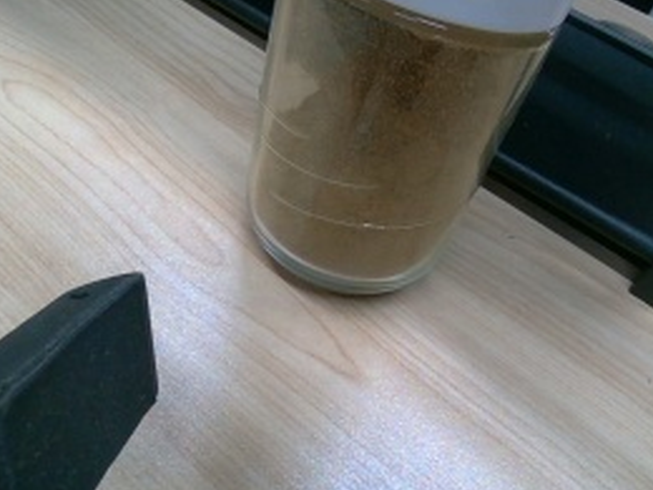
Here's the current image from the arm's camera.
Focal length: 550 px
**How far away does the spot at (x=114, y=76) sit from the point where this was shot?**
About 151 millimeters from the camera.

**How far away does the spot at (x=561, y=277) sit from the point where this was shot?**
About 134 millimeters from the camera.

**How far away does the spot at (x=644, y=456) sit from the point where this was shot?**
About 103 millimeters from the camera.

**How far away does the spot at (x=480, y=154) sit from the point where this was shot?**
About 93 millimeters from the camera.

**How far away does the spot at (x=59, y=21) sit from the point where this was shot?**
About 164 millimeters from the camera.

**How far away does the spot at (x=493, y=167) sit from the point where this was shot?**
About 149 millimeters from the camera.

